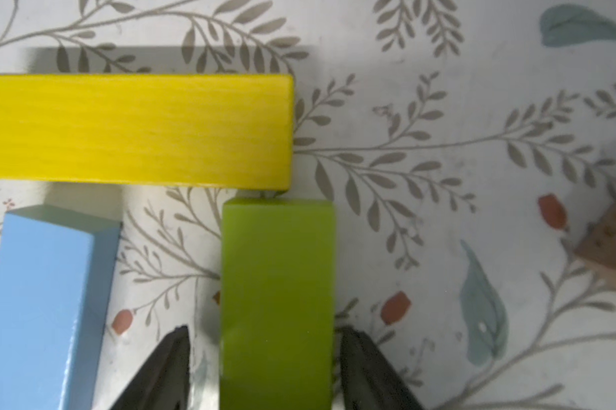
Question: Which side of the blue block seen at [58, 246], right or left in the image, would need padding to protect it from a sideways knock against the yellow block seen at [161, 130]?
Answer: Right.

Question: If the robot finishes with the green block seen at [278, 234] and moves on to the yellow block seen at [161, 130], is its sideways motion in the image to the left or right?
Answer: Left.

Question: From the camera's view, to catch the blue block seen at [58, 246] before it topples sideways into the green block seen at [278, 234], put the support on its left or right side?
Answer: Right.

